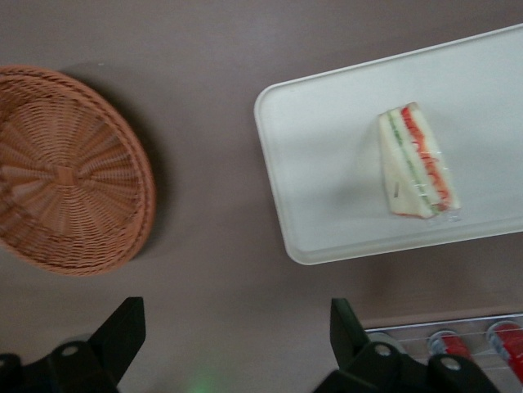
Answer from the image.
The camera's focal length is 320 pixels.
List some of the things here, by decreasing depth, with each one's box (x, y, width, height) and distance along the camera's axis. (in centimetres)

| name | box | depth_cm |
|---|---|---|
| red can | [428, 330, 45, 30] | 51.0 |
| brown wicker basket | [0, 66, 155, 210] | 46.9 |
| white tray | [255, 24, 268, 240] | 42.3 |
| wrapped sandwich | [378, 102, 83, 117] | 35.3 |

